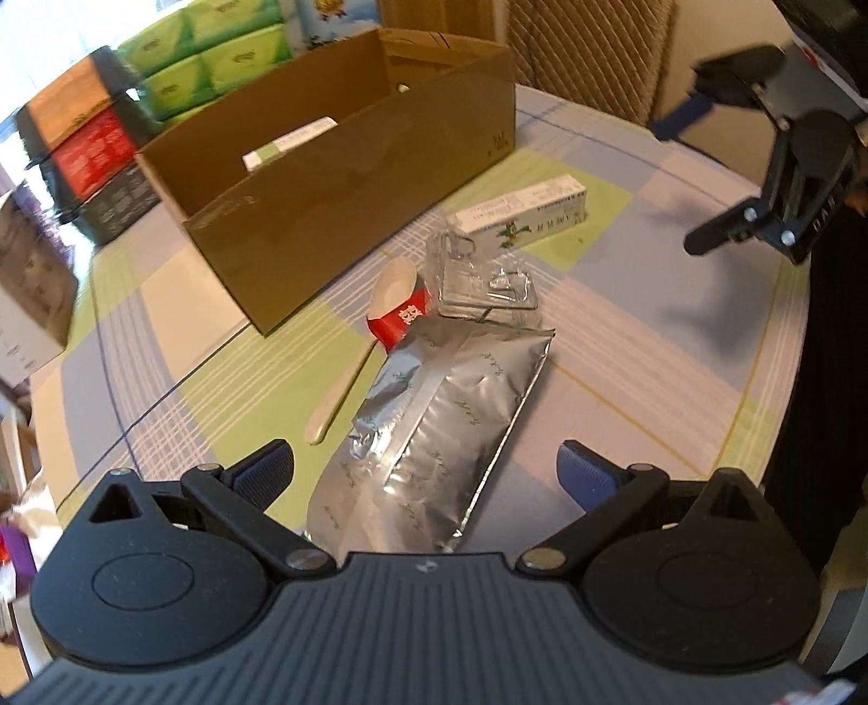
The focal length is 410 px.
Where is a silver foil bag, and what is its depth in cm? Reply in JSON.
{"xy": [402, 483], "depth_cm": 19.4}
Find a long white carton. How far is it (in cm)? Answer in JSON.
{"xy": [510, 221], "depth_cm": 30.7}
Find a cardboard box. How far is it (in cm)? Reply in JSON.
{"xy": [281, 229], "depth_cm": 26.4}
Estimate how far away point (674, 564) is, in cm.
5.1
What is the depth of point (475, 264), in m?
0.286
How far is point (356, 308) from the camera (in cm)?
32.0
